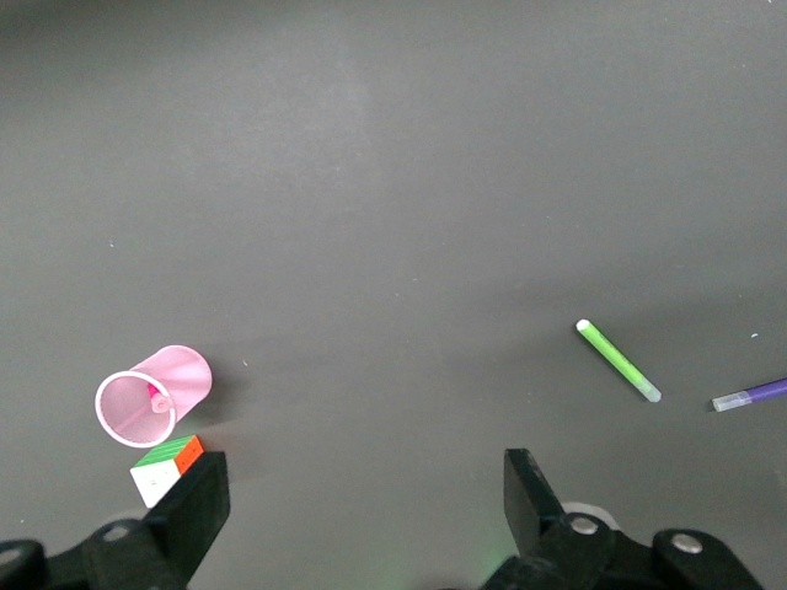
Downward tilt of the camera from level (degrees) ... 76
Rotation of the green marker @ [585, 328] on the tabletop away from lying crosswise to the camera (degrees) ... 43
